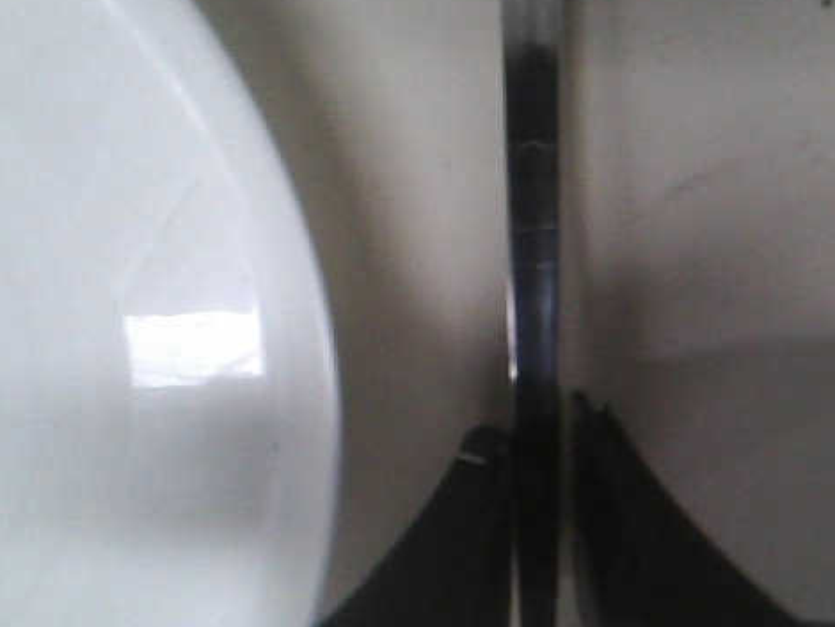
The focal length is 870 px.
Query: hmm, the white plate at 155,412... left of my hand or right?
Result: Left
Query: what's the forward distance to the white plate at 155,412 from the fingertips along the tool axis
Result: 1.0 centimetres
